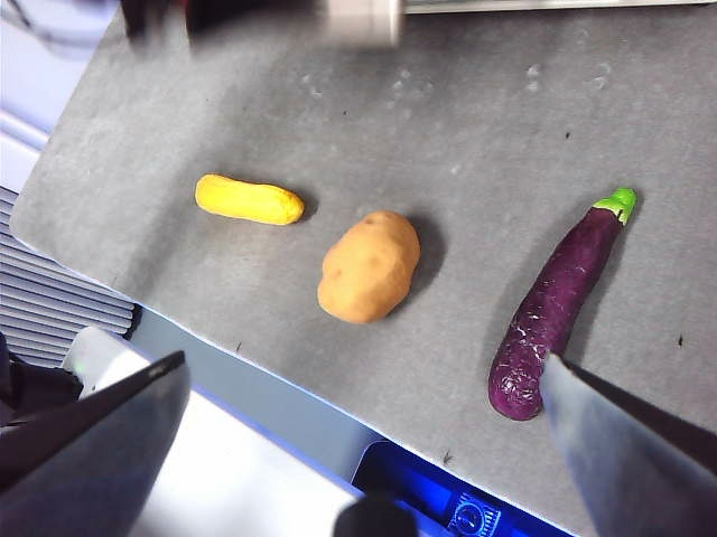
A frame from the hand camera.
Taking error as where the robot ended minus where it should be, in image x increasing rightward: if it should be at the eggplant but ended at the potato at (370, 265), is the error negative or positive? Negative
Would it be wrong to deny that the eggplant is to the left of the potato, from the camera's perspective? No
